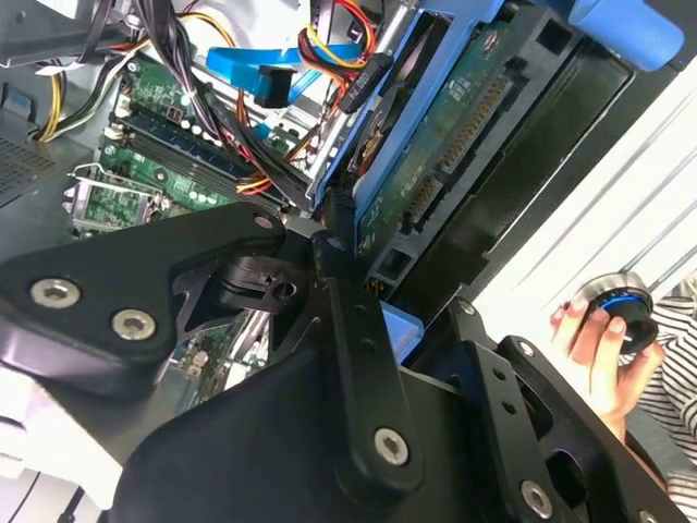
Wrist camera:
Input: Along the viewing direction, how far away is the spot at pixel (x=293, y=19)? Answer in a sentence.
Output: It's about 31.2 cm away.
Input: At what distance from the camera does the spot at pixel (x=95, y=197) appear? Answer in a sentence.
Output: I'd estimate 37.2 cm.
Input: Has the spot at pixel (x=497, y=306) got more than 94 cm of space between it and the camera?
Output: No
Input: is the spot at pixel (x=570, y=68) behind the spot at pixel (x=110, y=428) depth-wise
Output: Yes
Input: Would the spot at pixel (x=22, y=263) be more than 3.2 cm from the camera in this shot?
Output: Yes
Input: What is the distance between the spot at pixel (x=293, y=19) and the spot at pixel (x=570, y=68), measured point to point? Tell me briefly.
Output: Roughly 27.4 cm.
